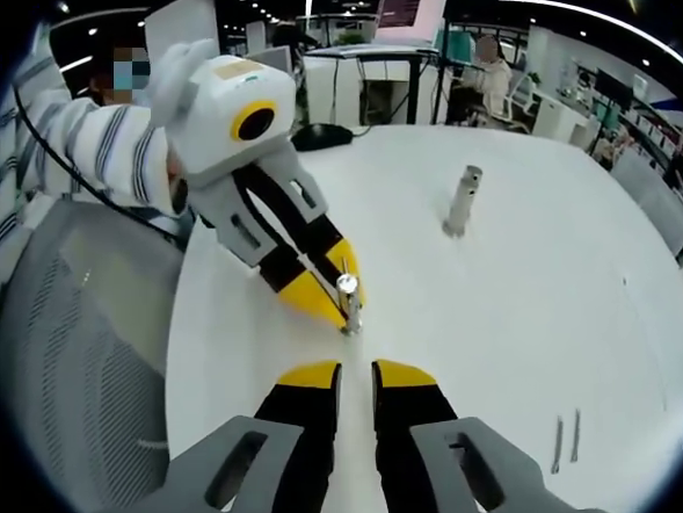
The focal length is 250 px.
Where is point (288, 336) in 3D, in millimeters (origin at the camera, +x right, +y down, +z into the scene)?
(-42, 63, 184)

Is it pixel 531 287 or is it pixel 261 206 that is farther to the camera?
pixel 261 206

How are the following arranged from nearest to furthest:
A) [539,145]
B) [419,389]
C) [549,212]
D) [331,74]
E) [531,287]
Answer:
[419,389], [531,287], [549,212], [539,145], [331,74]

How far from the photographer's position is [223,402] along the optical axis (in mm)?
147

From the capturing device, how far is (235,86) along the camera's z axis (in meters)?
0.072

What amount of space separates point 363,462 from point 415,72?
905mm

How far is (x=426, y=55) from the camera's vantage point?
1.333 ft

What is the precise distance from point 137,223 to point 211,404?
0.199 meters

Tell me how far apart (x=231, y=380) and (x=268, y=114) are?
0.588 ft

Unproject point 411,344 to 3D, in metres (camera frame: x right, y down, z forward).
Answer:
(0.053, 0.067, 0.175)

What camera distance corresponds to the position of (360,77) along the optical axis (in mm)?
1459

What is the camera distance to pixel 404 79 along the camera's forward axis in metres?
1.474

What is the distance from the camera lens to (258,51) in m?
1.574

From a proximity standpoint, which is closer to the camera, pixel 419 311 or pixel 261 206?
pixel 419 311

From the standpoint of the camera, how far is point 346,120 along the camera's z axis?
1.722m

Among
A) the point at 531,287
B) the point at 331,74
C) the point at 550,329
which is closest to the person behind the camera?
the point at 550,329

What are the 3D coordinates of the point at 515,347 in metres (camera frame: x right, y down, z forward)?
(0.148, 0.079, 0.161)

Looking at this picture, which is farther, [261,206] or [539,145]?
[539,145]

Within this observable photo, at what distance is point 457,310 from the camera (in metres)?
0.190

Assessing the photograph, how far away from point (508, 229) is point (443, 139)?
255 mm

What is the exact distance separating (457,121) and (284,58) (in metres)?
1.717

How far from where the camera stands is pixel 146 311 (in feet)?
0.600

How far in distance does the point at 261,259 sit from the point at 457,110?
7.856 feet
